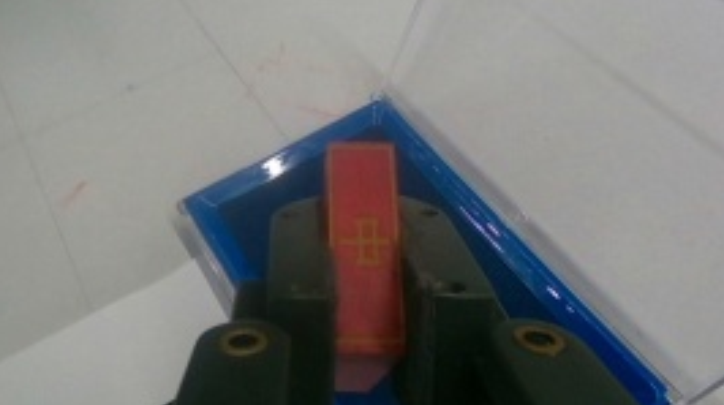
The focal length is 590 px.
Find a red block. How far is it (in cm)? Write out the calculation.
Pixel: (360, 161)
Opposite edges: (359, 145), (371, 386)
Size in pixels = sqrt((371 - 359)**2 + (386 - 145)**2) = 241 px
Real size ~ 4.0 cm
Depth = focal length * real size / size in pixels = 590 * 4.0 / 241 = 9.8 cm
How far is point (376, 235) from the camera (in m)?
0.093
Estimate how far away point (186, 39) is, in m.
0.269
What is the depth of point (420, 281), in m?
0.079
